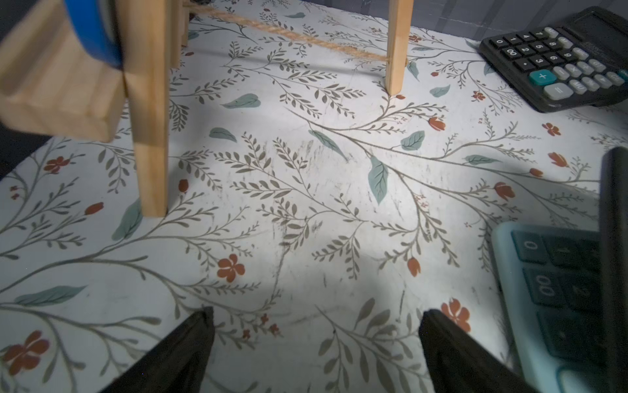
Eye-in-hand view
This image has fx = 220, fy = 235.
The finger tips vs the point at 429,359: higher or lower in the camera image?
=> higher
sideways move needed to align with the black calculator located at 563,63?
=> 0.266 meters to the right
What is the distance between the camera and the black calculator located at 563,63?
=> 0.234 meters
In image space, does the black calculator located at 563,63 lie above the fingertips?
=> yes
